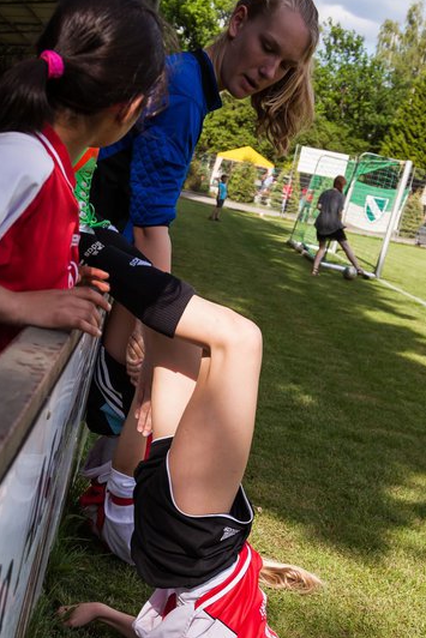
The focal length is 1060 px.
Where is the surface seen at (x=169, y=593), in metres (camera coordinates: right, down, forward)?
(-0.13, 0.85, 3.24)

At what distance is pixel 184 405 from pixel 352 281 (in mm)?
17932

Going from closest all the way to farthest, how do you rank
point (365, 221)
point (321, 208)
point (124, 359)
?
point (124, 359) → point (321, 208) → point (365, 221)

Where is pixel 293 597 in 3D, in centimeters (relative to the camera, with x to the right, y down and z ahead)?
(34, 116, 435)

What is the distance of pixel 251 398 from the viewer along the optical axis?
2.91 m

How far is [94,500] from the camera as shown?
4494mm

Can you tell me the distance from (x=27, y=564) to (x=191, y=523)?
70cm

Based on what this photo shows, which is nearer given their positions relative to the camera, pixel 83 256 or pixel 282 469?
pixel 83 256

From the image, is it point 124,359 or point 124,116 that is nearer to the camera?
point 124,116

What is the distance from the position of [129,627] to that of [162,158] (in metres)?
1.60

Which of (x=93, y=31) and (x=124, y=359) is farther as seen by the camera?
(x=124, y=359)

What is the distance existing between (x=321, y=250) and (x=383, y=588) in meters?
16.2

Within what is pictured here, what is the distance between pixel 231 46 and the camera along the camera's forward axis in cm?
391

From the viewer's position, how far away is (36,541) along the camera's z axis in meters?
2.78

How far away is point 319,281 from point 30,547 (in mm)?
17492

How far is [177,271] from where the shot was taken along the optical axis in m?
15.3

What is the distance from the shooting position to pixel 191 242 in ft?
71.1

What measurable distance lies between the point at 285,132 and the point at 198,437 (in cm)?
161

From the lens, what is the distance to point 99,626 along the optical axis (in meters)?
3.58

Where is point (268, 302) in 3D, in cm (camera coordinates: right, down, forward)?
(75, -20, 1478)

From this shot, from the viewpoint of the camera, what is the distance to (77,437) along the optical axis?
15.0 ft

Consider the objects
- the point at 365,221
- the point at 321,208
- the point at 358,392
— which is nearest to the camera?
the point at 358,392

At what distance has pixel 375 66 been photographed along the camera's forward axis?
83.4m
